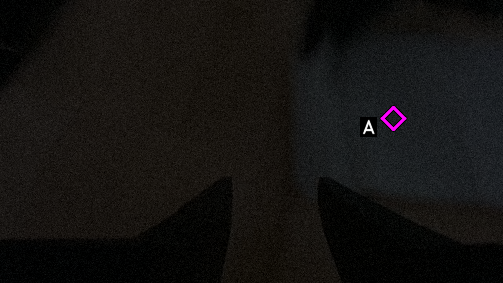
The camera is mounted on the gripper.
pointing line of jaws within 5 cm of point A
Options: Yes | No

No

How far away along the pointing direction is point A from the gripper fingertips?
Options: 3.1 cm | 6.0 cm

6.0 cm

